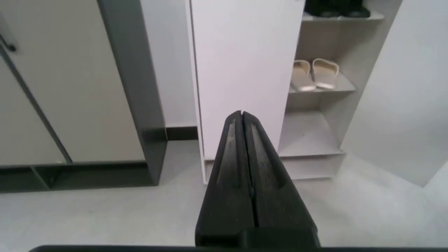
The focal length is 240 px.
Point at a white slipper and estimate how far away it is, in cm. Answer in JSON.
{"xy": [325, 68], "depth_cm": 77.0}
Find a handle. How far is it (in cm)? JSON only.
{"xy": [12, 48], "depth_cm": 53.3}
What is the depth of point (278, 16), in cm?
51.4
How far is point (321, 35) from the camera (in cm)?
80.4
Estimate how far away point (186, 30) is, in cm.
77.4
